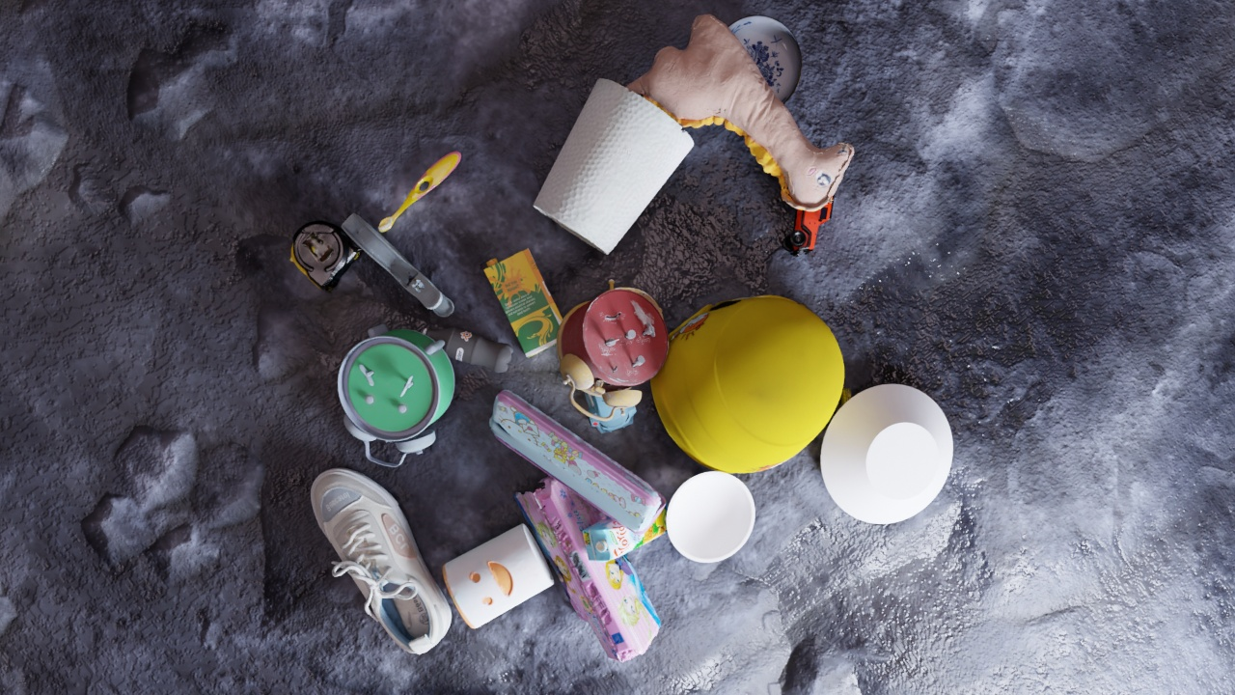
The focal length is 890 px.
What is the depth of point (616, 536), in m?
1.005
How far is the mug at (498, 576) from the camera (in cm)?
103.2
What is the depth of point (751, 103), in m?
1.006
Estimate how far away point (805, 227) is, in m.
1.046
